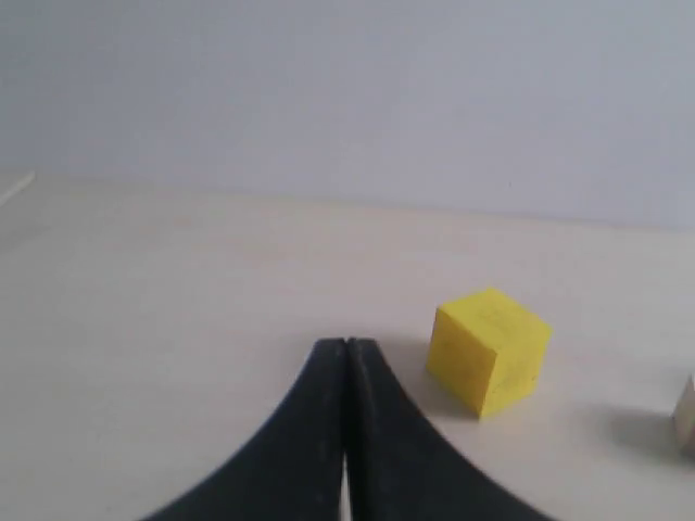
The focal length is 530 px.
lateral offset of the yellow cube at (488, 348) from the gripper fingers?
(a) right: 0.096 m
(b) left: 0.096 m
(a) right: 0.096 m

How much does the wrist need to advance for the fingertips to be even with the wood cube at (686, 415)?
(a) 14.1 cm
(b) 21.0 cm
(b) 21.0 cm

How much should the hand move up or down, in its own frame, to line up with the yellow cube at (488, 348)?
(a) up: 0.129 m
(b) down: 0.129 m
(b) down: 0.129 m

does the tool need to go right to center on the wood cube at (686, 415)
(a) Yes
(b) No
(a) Yes

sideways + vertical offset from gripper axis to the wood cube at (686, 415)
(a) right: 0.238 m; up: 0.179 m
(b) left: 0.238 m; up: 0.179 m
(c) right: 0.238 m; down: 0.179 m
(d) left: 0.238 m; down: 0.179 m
(c) right: 0.238 m; down: 0.179 m

